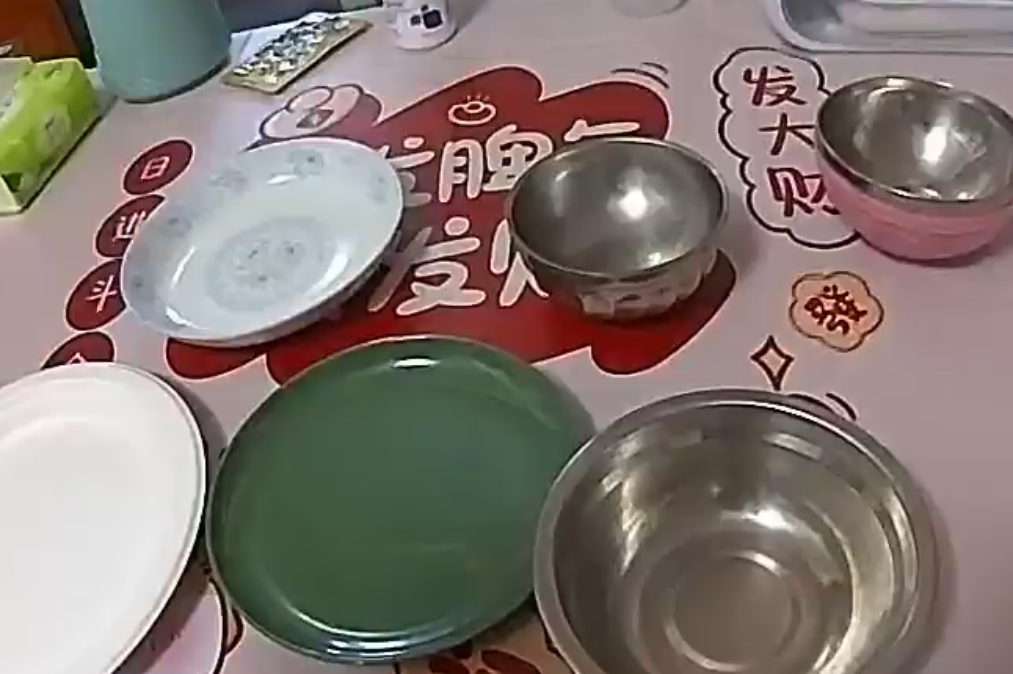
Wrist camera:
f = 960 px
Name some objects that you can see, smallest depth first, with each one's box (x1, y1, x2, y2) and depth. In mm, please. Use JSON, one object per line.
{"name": "green plate", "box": [207, 337, 593, 663], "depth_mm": 436}
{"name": "small metal bowl", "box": [508, 136, 724, 320], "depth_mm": 494}
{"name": "white plate", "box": [121, 138, 403, 346], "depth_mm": 556}

